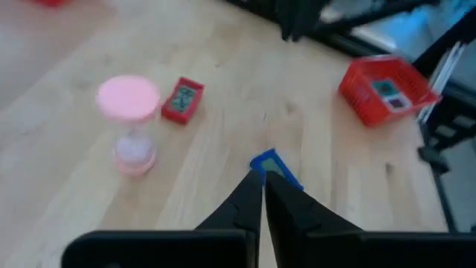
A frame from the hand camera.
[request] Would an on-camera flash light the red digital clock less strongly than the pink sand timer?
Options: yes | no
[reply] yes
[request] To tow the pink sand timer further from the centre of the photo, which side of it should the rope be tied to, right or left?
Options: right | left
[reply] left
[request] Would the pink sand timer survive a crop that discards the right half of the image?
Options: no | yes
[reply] yes
